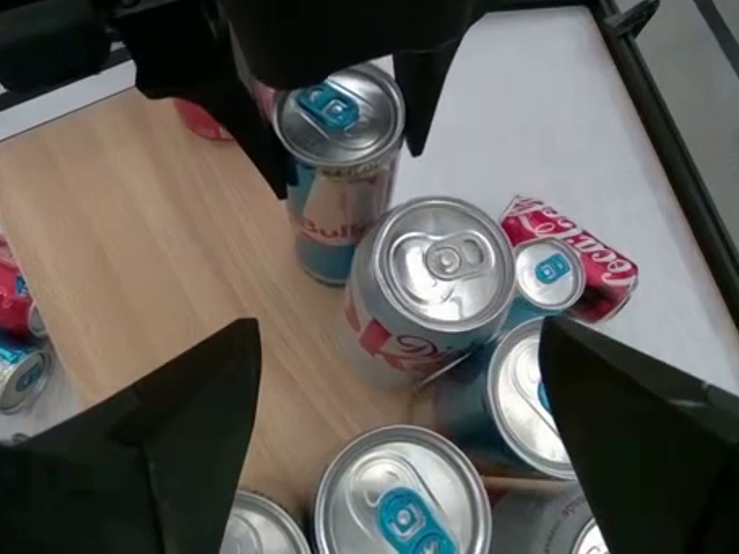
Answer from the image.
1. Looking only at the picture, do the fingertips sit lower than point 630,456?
no
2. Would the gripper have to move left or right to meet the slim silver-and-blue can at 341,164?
left
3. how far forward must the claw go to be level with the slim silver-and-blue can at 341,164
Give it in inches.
approximately 3.8 inches
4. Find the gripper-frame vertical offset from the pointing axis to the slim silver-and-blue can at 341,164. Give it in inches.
0.8 inches up
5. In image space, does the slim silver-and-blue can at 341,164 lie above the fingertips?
yes
